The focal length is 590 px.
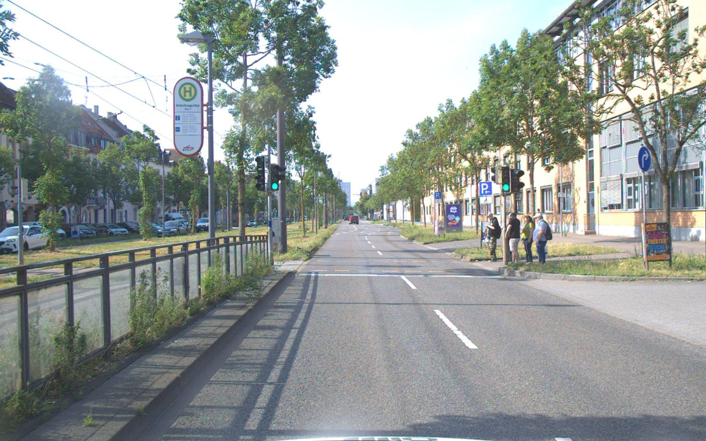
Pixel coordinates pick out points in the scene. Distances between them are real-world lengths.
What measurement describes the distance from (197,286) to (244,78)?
29.7 ft

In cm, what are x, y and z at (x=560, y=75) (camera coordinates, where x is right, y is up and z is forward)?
(555, 371, 1629)

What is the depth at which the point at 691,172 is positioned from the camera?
27.3 m

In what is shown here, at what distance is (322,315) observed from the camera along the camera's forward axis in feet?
31.6

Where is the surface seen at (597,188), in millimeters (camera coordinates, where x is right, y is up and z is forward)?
(14681, 1664, 36483)

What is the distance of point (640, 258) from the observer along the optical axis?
1637 cm

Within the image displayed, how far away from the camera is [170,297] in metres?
6.58

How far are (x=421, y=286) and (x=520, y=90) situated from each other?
16.1m

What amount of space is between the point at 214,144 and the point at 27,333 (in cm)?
705

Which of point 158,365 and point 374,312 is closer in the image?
point 158,365

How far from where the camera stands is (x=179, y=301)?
6669 mm

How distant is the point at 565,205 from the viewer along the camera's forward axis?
42737 mm

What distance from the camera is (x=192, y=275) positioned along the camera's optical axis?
8655 millimetres

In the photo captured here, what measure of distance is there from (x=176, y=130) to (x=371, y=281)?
6.23m

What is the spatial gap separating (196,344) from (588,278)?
10526 mm

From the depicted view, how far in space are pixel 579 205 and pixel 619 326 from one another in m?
32.6

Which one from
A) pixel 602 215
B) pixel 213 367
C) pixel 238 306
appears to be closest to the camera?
pixel 213 367

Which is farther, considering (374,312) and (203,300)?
(374,312)

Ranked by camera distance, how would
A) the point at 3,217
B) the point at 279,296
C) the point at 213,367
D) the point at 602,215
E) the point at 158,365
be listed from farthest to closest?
the point at 3,217
the point at 602,215
the point at 279,296
the point at 213,367
the point at 158,365

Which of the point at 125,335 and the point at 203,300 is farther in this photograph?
the point at 203,300

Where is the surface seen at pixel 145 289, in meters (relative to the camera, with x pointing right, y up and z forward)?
(-2.21, -0.71, 6.14)

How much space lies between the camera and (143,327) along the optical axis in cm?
606

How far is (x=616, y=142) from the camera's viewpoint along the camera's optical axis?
111 feet
